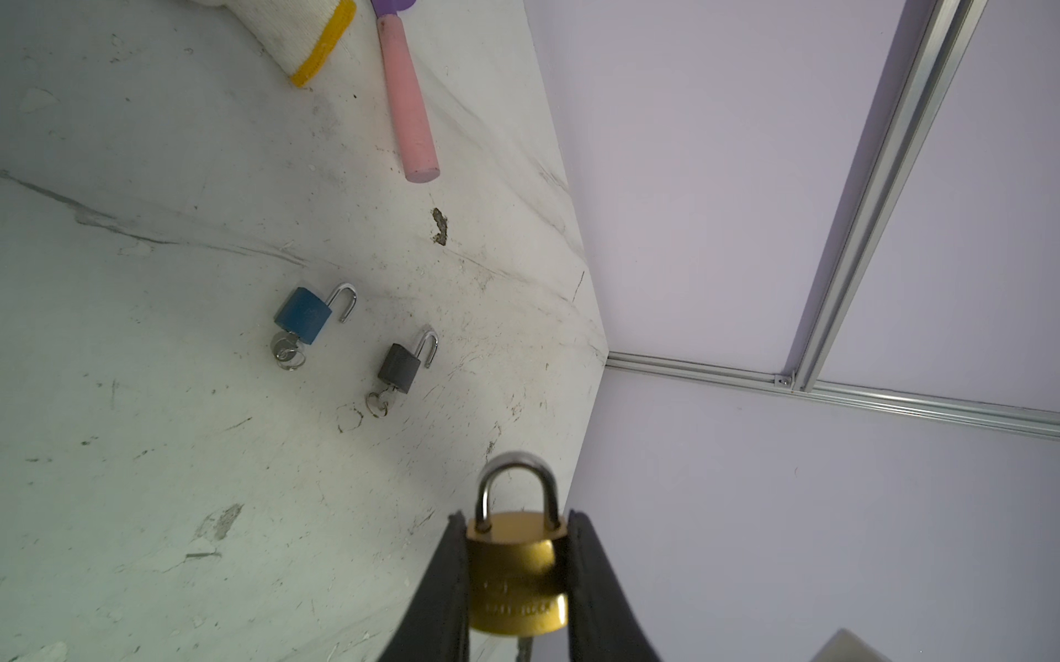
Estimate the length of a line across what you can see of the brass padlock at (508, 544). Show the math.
True size ≈ 2.2 cm
Endpoints: (467, 544), (567, 544)
Size in pixels = 567 − 467 = 100 px
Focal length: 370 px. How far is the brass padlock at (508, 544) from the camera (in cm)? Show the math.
Distance = focal length × true size ÷ size in pixels = 370 × 2.2 ÷ 100 = 8.1 cm
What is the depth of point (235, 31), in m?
0.19
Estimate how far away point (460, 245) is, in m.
0.36
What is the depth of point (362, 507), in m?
0.29
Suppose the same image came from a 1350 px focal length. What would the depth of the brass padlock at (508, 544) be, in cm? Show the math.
Distance = focal length × true size ÷ size in pixels = 1350 × 2.2 ÷ 100 = 29.7 cm
